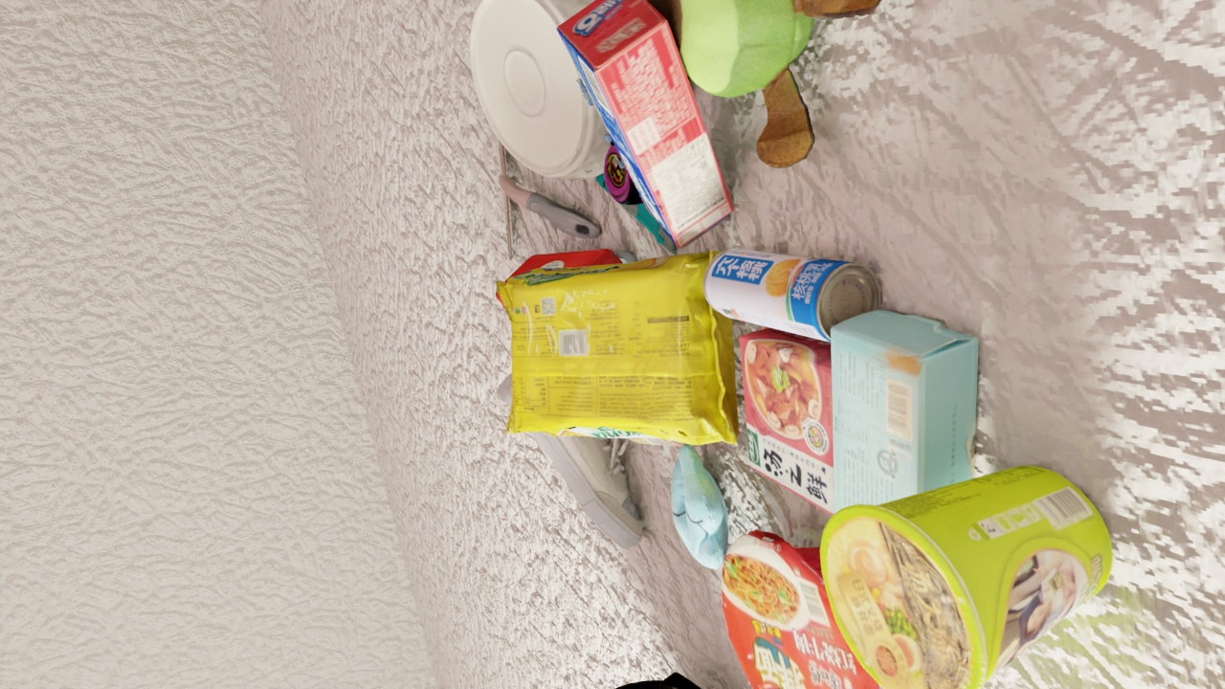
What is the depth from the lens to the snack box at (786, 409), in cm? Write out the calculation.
Edges: (787, 333), (792, 492)
Physical span across the view: about 11.7 cm
Span in the image = sqrt((792 - 787)^2 + (492 - 333)^2) = 159 px
Focal length: about 880 px
Distance = focal length * physical span / span in the image = 880 * 11.7 / 159 = 64.8 cm
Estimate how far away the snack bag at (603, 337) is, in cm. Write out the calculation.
Edges: (511, 351), (733, 351)
Physical span across the view: about 19.1 cm
Span in the image = 733 - 511 = 222 px
Distance = focal length * physical span / span in the image = 880 * 19.1 / 222 = 75.7 cm
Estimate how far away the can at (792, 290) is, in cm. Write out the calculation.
Edges: (703, 285), (880, 305)
Physical span across the view: about 12.5 cm
Span in the image = sqrt((880 - 703)^2 + (305 - 285)^2) = 178 px
Distance = focal length * physical span / span in the image = 880 * 12.5 / 178 = 61.8 cm
